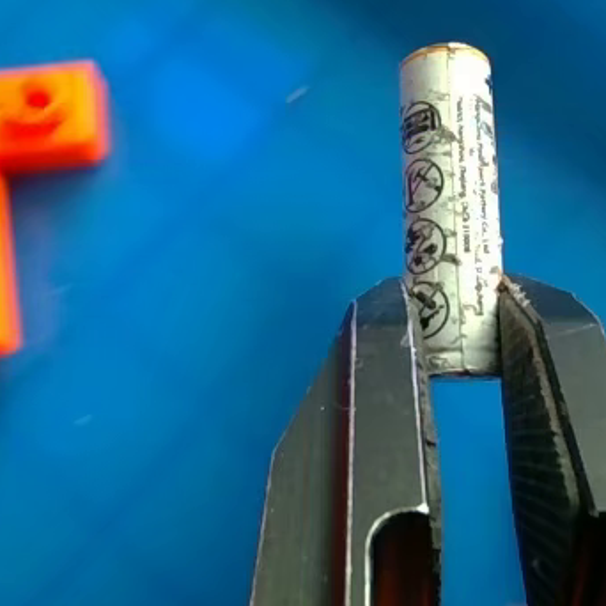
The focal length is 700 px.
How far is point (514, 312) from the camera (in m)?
0.088
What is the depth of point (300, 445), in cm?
6.8
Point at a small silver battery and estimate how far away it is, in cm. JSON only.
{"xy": [449, 199], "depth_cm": 10.0}
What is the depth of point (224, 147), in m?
0.137
